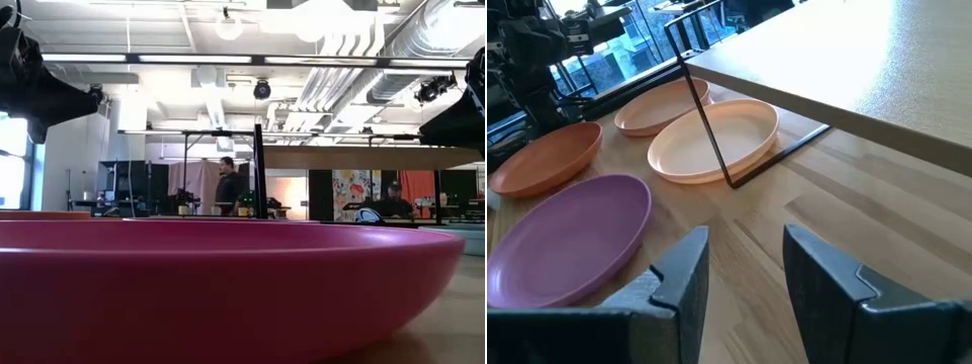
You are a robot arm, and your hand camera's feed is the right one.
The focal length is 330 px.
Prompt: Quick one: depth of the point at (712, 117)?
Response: 534 mm

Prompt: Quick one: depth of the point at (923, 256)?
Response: 251 mm

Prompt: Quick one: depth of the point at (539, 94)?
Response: 624 mm

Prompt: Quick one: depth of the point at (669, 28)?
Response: 284 mm

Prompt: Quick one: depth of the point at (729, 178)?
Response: 377 mm

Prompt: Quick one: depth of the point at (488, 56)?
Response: 467 mm

